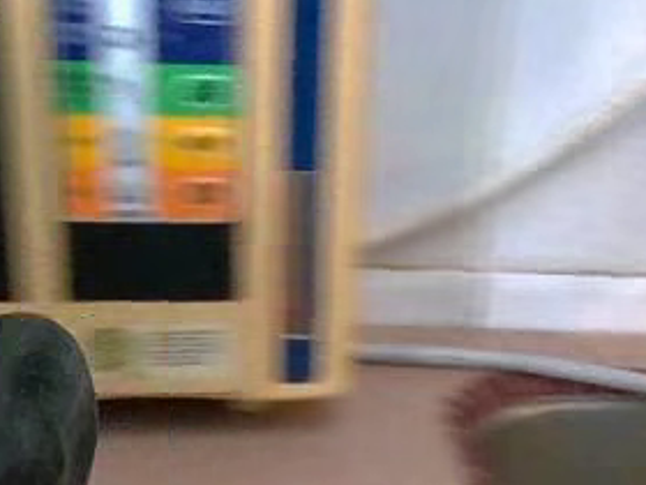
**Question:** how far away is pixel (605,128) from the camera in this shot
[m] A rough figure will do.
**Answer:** Its depth is about 0.54 m.

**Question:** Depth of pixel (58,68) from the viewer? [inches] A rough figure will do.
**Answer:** 13 in, roughly.

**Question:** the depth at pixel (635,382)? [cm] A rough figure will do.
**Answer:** I'd estimate 48 cm.

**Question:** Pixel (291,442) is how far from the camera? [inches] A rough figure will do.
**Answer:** That's 15 in.

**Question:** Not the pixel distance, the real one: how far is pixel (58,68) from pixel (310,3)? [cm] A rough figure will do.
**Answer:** Somewhere around 9 cm.

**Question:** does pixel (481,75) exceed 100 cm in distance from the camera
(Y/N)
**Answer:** N

